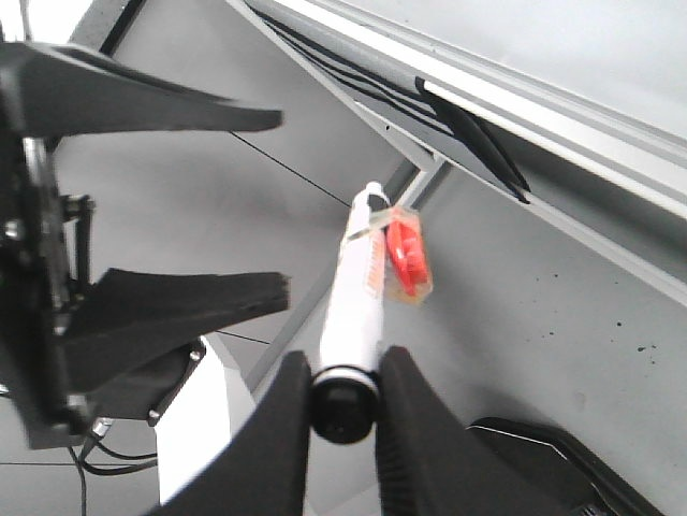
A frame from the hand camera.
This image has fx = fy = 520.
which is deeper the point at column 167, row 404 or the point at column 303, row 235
the point at column 303, row 235
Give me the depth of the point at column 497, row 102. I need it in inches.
13.5 inches
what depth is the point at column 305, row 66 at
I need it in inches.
34.4 inches
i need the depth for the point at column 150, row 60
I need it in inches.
31.5 inches
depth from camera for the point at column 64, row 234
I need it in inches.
7.3 inches
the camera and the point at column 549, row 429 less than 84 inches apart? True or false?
true
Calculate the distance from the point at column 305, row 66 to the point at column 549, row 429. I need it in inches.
30.3 inches
